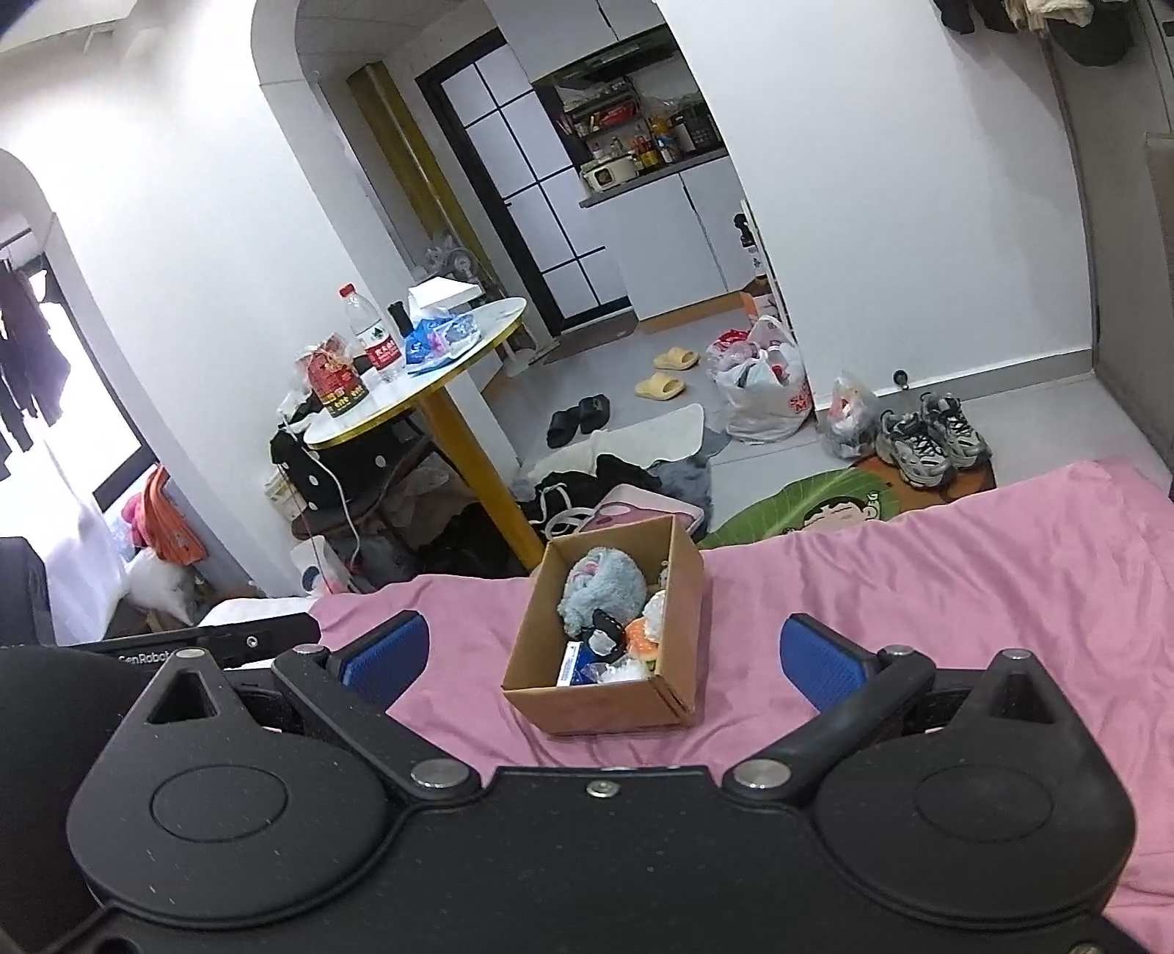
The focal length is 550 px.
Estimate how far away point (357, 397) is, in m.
1.041
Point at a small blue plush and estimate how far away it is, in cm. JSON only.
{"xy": [605, 581], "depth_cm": 55.7}
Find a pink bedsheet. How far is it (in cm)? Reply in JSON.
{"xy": [1057, 564], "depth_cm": 37.6}
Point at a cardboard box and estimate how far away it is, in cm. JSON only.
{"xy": [662, 700], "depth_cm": 42.3}
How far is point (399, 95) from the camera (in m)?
2.540
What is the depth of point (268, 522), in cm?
152.7
